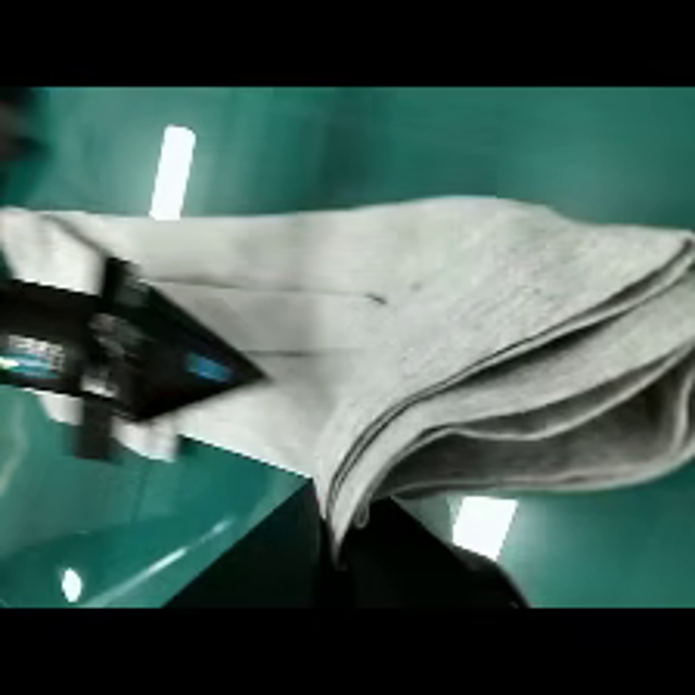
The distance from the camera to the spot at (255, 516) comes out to 43.1 centimetres.
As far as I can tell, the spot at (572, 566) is 34.6 centimetres from the camera.
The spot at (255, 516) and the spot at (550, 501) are 17.2 centimetres apart.
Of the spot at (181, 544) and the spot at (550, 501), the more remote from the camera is the spot at (181, 544).
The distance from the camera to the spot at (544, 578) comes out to 35.4 centimetres.
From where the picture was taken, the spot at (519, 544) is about 36.1 centimetres away.
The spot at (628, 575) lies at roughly 33.0 centimetres from the camera.
